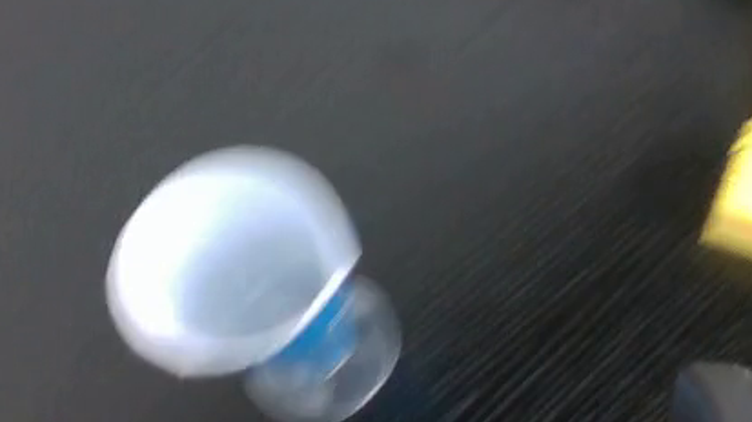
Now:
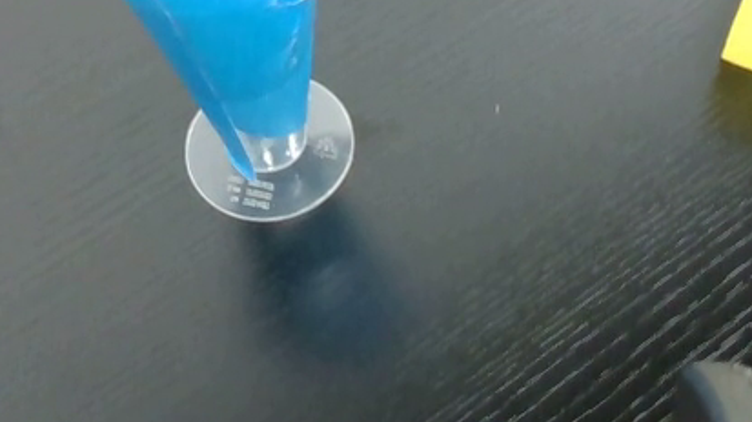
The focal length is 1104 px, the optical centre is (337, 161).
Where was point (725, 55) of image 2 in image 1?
[706, 239]
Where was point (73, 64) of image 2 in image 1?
hidden
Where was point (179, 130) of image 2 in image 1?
hidden
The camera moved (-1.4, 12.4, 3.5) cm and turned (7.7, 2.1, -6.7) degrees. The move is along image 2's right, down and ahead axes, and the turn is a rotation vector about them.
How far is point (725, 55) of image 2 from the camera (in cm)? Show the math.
Match in image 1: (706, 239)
Lens distortion: small
With the camera's turn undone = (706, 239) rotated by (-7.7, -2.1, 6.7) degrees = (648, 429)
Shift in y = 429 − 55 = 374 px
Pixels from centre = 429 − 161 = 268 px
Depth = (focal length × move down − pixels from centre × move ahead) ÷ shift = (1104 × 12.4 − 268 × 3.5) ÷ 374 = (13689.6 − 938) ÷ 374 = 12751.6 ÷ 374 = 34.1 cm
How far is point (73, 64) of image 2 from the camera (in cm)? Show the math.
Match in image 1: hidden, so can't triangulate
Estimated depth ≈ 36.8 cm
